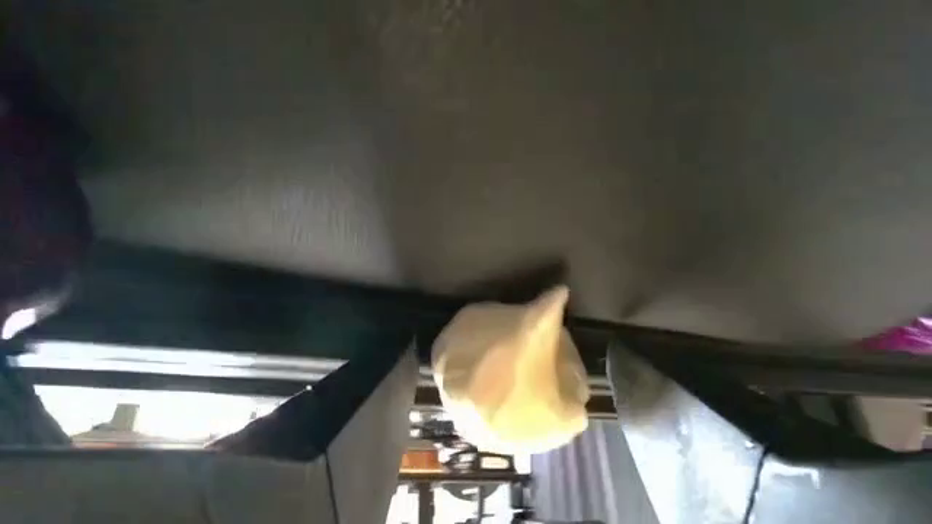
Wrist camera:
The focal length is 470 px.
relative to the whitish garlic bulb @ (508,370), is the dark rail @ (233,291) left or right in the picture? left
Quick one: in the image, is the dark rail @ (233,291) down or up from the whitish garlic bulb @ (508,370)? up
